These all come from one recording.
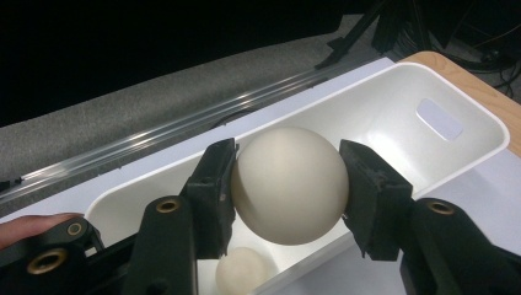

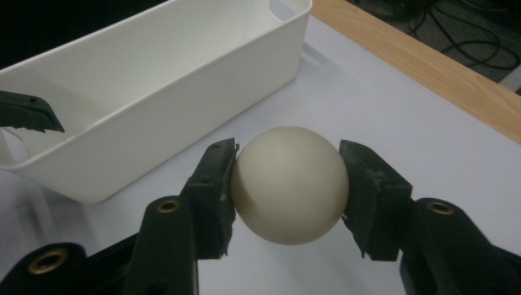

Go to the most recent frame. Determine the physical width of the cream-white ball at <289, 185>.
0.038 m.
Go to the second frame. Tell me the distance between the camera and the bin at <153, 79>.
0.296 m.
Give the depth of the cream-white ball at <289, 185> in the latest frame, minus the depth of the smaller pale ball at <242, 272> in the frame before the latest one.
-0.145 m.
